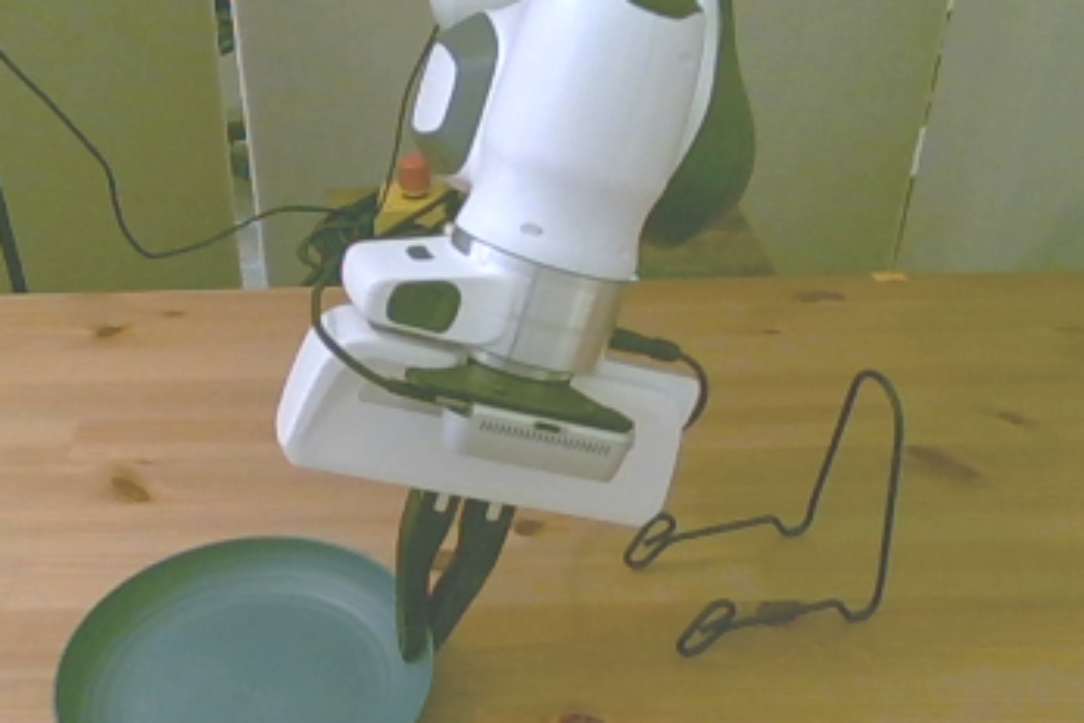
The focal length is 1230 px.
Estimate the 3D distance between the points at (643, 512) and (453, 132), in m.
0.210
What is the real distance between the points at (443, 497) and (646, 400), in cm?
10.8
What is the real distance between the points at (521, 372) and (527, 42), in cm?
14.6
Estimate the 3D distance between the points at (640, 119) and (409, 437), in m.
0.177
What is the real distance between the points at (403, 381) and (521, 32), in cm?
16.5
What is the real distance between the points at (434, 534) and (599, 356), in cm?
12.1
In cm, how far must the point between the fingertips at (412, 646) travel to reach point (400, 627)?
1.8
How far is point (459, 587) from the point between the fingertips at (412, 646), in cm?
4.6
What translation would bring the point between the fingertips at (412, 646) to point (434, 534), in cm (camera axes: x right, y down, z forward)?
1.0, -6.3, -3.4
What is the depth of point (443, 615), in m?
0.621
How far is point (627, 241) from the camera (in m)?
0.543
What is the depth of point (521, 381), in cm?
56.1
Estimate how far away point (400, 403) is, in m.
0.568
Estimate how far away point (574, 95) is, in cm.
51.4
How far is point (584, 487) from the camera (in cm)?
60.2
